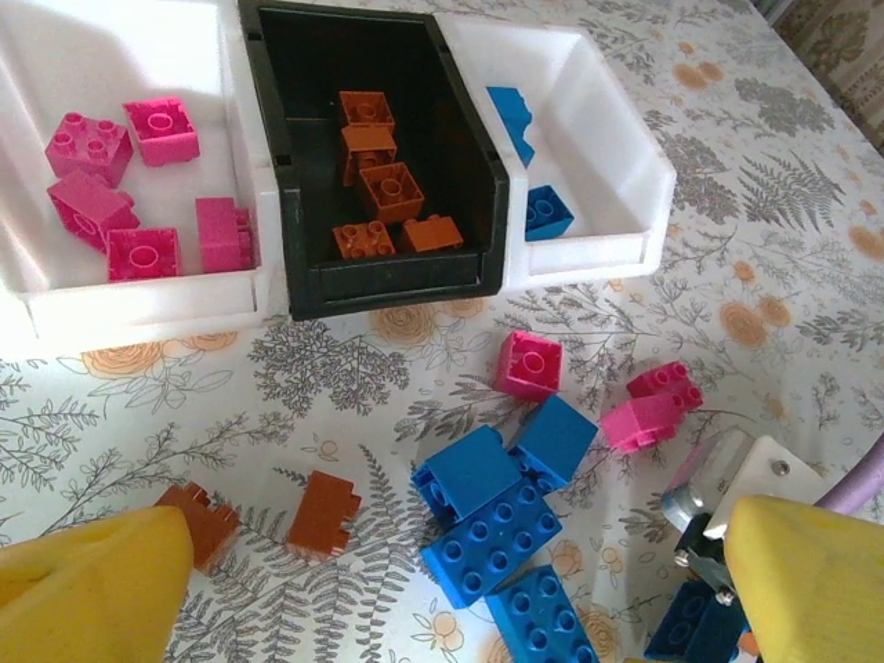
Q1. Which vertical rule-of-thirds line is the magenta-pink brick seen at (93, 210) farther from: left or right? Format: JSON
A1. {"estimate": "right"}

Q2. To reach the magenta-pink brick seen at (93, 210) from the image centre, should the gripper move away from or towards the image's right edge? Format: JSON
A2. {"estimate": "away from"}

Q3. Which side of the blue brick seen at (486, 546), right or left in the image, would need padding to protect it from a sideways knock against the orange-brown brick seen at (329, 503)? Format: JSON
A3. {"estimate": "left"}

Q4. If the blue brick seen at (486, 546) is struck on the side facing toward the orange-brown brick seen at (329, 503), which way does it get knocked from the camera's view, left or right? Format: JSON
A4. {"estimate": "right"}

